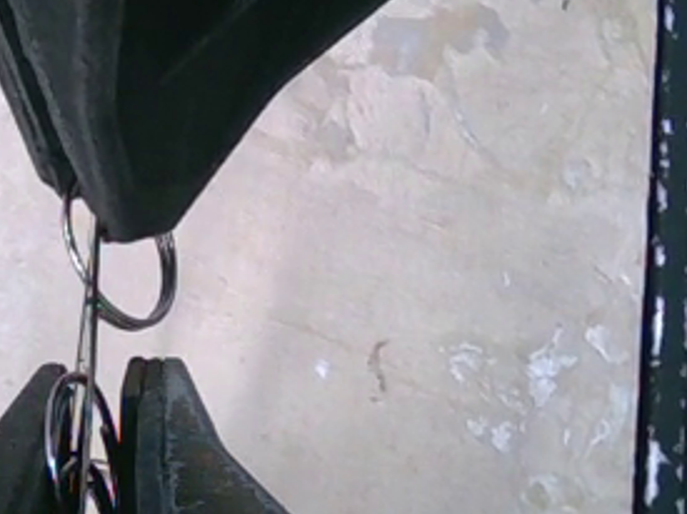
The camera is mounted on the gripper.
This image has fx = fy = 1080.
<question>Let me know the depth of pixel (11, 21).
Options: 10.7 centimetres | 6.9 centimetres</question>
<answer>10.7 centimetres</answer>
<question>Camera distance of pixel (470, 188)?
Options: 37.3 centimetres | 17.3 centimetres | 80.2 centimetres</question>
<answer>37.3 centimetres</answer>
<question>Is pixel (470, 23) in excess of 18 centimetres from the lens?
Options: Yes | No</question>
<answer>Yes</answer>
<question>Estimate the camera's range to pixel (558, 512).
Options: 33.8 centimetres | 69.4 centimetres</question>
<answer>33.8 centimetres</answer>
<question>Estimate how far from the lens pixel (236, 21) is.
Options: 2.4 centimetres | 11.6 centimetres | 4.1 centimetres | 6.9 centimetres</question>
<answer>11.6 centimetres</answer>
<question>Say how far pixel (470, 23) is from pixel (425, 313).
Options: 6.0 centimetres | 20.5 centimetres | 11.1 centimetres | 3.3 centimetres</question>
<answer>11.1 centimetres</answer>
